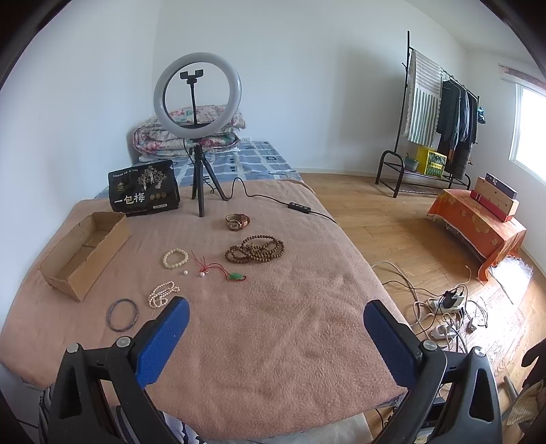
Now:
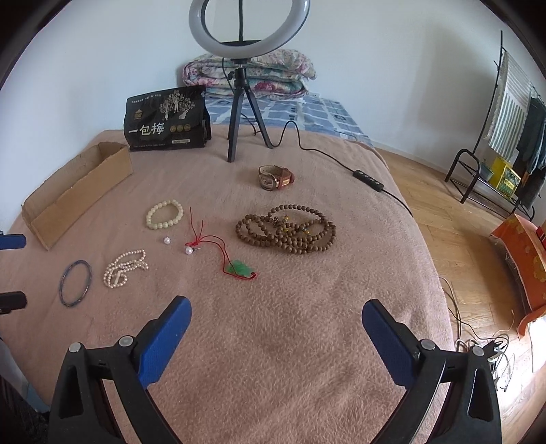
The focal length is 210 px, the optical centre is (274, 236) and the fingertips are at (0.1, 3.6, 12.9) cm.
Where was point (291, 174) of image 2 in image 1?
[247, 217]
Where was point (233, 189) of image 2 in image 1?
[212, 235]
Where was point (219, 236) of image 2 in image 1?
[217, 262]
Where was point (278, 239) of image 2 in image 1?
[252, 256]
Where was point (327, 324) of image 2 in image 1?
[292, 290]
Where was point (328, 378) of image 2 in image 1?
[302, 316]
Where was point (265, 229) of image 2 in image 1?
[244, 252]
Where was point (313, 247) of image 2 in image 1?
[273, 256]
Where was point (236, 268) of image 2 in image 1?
[234, 276]
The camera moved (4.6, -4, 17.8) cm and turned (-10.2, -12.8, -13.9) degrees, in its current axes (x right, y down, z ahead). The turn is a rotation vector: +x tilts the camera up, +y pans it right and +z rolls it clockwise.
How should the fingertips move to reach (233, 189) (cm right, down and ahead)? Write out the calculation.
In image 1: (212, 235)
Lens distortion: small
With the camera's turn undone = (212, 235) rotated by (10.2, 12.8, 13.9) degrees = (266, 189)
Shift in x = 266 - 233 = 33 px
Pixels from centre = 266 - 274 = -8 px
Depth = (focal length * move right - pixels from centre * move ahead) / shift = (210 * 4.6 - (-8) * 17.8) / 33 = (966 - (-142.4)) / 33 = 1108.4 / 33 = 33.6 cm
Right of the camera ~ -6.9 cm
Down from the camera ~ -7.8 cm
Offset = (right, down, depth) - fingertips = (-6.9, -7.8, 33.6) - (0.1, 3.6, 12.9) = (-7.0, -11.4, 20.7) cm
Between the fingers? no
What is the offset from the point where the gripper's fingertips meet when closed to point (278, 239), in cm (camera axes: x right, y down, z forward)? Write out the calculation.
In image 1: (252, 256)
Lens distortion: small
With the camera's turn undone = (252, 256) rotated by (10.2, 12.8, 13.9) degrees = (299, 219)
Shift in x = 299 - 278 = 21 px
Pixels from centre = 299 - 274 = 25 px
Depth = (focal length * move right - pixels from centre * move ahead) / shift = (210 * 4.6 - 25 * 17.8) / 21 = (966 - 445) / 21 = 521 / 21 = 24.8 cm
Right of the camera = (x - centre x) * depth / focal length = (278 - 274) * 24.8 / 210 = 0.5 cm
Down from the camera = (y - centre y) * depth / focal length = (239 - 236) * 24.8 / 210 = 0.4 cm
Offset = (right, down, depth) - fingertips = (0.5, 0.4, 24.8) - (0.1, 3.6, 12.9) = (0.4, -3.2, 11.9) cm
Between the fingers? no
